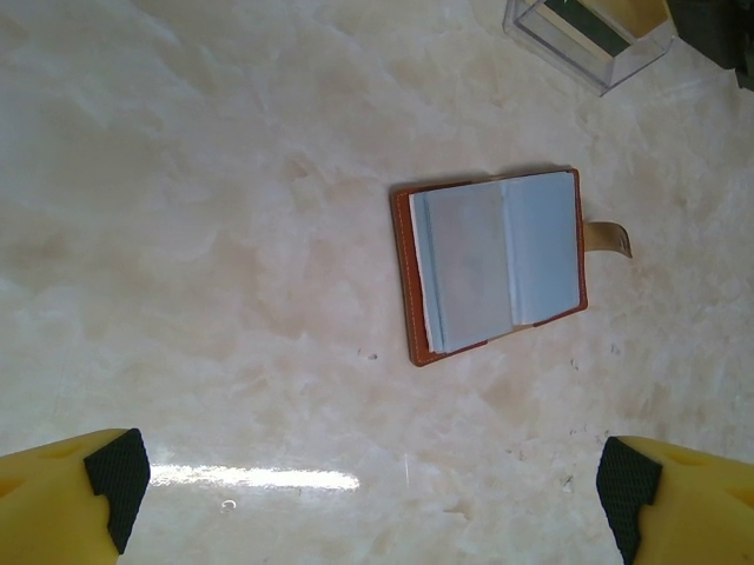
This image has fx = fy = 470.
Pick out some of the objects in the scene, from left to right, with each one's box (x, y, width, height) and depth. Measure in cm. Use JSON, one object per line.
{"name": "brown leather card holder", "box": [390, 168, 198, 199], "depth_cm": 27.0}
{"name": "clear plastic box", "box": [503, 0, 172, 95], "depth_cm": 32.1}

